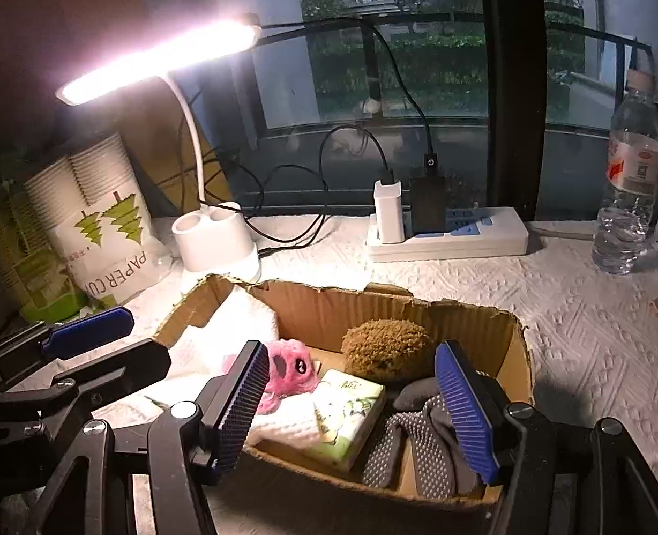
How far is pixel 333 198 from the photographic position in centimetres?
51.0

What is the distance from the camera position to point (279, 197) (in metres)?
0.532

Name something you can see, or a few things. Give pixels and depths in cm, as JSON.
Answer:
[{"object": "pink plush toy", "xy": [286, 371], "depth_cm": 23.3}, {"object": "tissue pack", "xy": [351, 414], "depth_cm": 20.0}, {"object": "brown plush", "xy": [388, 349], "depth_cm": 20.9}, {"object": "paper cup pack", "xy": [99, 229], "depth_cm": 32.8}, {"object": "desk lamp", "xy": [211, 239], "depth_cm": 37.4}, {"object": "power strip", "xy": [453, 237], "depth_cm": 34.3}]

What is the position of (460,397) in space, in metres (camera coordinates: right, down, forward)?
(0.039, 0.039, 0.088)

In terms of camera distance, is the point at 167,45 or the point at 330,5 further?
the point at 330,5

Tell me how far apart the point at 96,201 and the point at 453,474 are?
17.04 inches

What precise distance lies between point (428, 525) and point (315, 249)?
1.082 feet

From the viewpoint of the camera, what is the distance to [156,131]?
419 millimetres

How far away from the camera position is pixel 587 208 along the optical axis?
39.9 centimetres

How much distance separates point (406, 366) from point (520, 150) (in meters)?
0.344

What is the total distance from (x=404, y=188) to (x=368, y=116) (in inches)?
7.21

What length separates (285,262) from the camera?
1.316 ft

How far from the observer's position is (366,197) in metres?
0.491

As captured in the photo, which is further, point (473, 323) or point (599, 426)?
point (473, 323)

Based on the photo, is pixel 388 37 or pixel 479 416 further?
pixel 388 37

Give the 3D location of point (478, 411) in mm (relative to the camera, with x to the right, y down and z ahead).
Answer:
(38, 38, 74)

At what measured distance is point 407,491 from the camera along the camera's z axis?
6.71 inches

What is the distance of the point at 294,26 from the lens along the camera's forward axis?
15.49 inches
